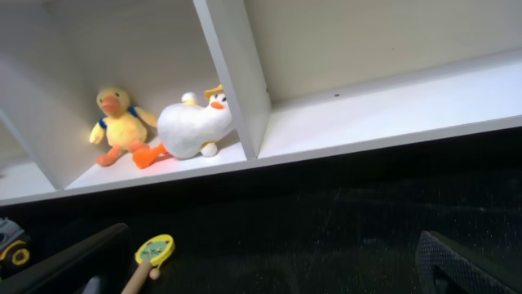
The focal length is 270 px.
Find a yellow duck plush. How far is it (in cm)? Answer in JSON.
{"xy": [122, 123], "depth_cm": 45.1}
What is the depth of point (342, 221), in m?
0.315
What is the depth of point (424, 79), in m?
0.390
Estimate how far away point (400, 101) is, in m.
0.350
